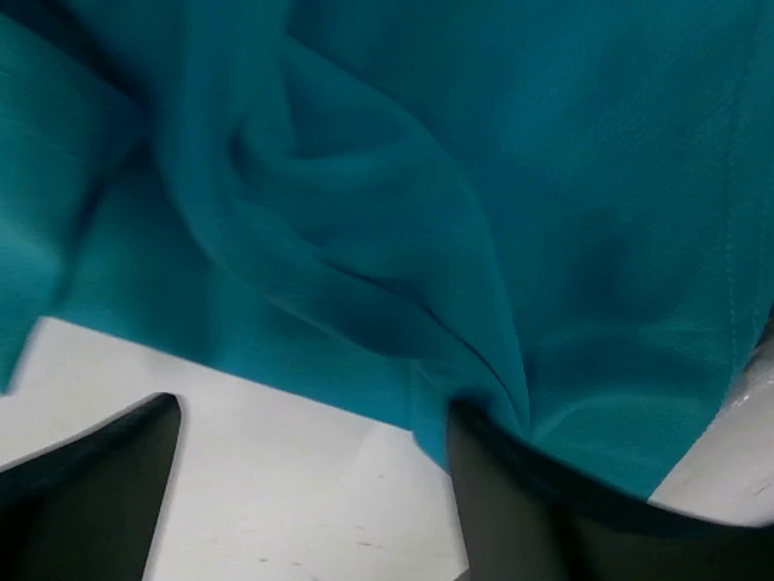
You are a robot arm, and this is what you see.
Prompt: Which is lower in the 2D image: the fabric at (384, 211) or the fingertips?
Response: The fingertips are lower in the 2D image.

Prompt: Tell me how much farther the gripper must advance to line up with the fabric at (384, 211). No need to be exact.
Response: About 2 centimetres along the axis.

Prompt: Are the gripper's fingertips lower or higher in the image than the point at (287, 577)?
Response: The gripper's fingertips are higher in the image.

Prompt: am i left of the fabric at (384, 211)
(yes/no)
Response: Yes.

